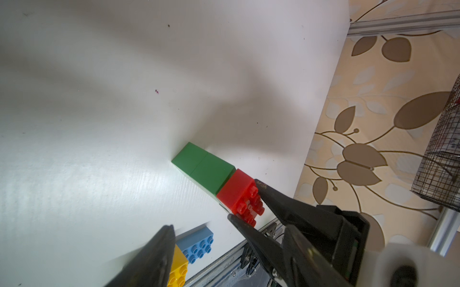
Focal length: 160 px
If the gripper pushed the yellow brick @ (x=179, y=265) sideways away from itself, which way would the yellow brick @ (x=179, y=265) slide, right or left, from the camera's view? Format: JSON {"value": "left"}
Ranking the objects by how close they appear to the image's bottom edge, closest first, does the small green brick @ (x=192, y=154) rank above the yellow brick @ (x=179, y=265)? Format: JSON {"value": "no"}
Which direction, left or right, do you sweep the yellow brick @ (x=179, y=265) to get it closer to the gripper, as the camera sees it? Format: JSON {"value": "right"}
